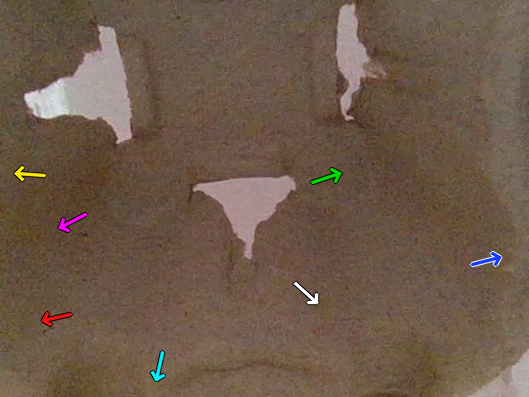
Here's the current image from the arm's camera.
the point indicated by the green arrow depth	11.1 centimeters.
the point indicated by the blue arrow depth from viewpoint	9.2 centimeters.
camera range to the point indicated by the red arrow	9.4 centimeters.
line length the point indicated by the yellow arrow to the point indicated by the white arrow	5.9 centimeters.
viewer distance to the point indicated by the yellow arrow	9.1 centimeters.
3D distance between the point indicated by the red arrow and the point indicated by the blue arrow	8.0 centimeters.
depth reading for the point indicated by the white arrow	10.2 centimeters.
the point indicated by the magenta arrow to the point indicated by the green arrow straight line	5.6 centimeters.
